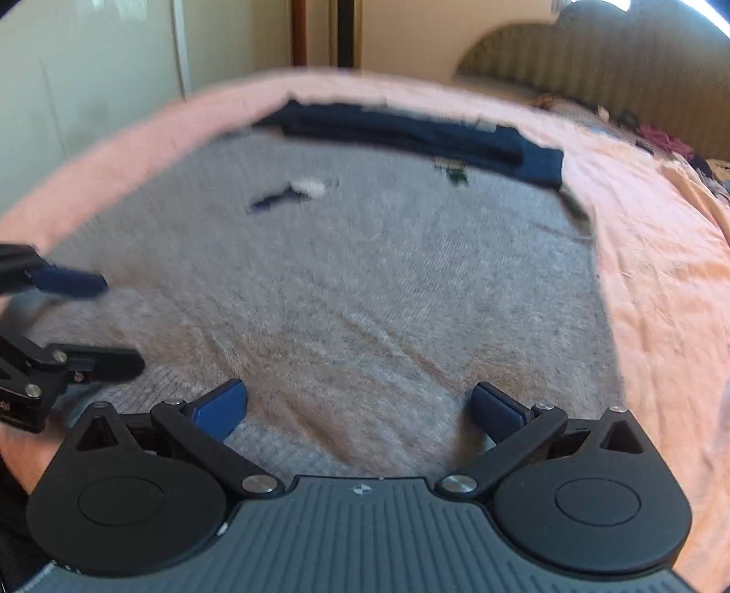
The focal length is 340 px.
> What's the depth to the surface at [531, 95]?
1.100 meters from the camera.
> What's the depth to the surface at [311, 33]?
1.210 meters from the camera.
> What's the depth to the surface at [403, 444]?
0.138 meters from the camera.
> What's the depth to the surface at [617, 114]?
0.975 meters from the camera.
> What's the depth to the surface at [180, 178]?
0.323 meters from the camera.
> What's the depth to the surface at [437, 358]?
0.171 meters from the camera.
